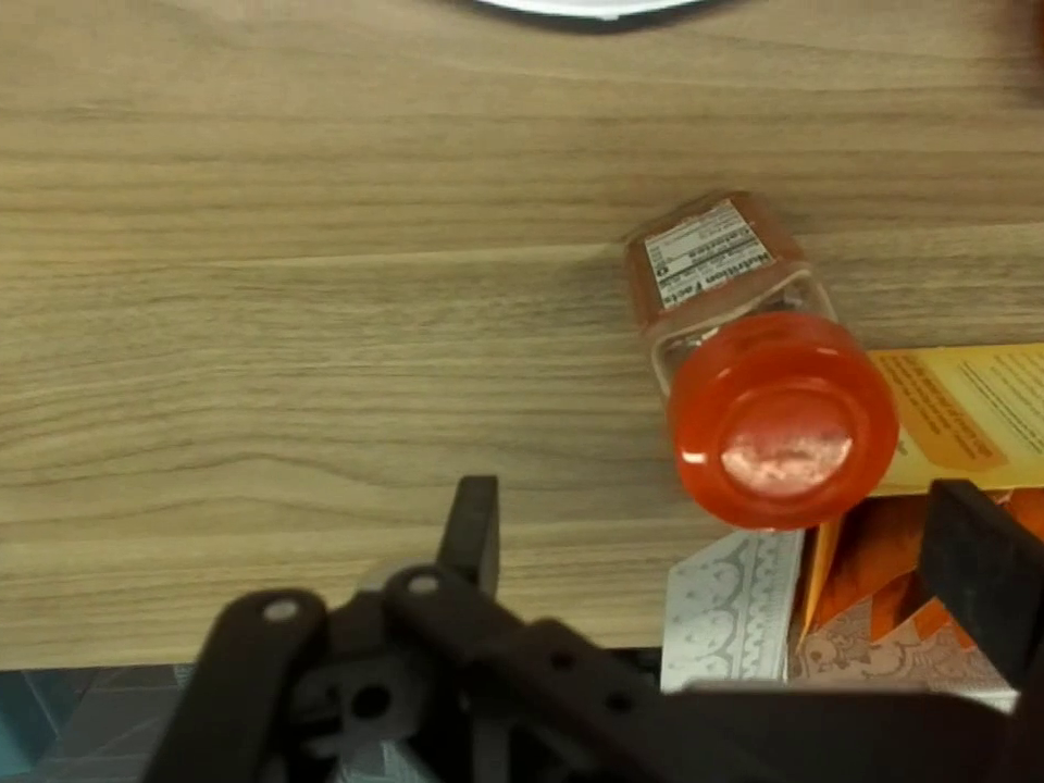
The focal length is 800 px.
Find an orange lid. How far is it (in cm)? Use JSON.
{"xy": [780, 411], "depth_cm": 15.3}
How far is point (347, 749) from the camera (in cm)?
11.4
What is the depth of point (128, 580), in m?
0.31
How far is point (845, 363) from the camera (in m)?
0.15
